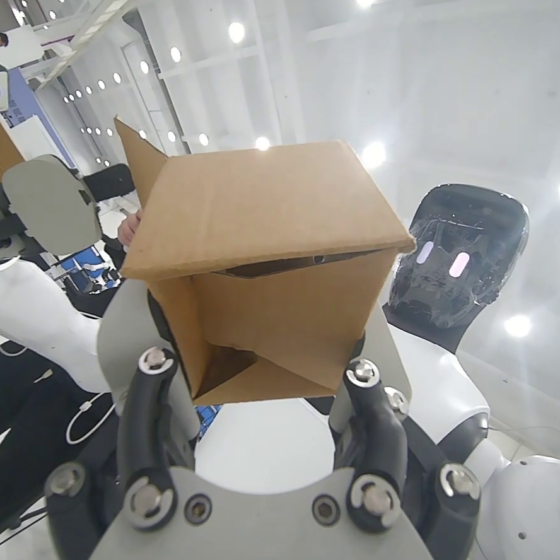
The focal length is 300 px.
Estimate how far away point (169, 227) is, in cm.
8.7
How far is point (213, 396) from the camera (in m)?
0.129
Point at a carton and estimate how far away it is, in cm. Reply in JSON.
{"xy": [263, 226], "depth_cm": 8.4}
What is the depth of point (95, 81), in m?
6.195
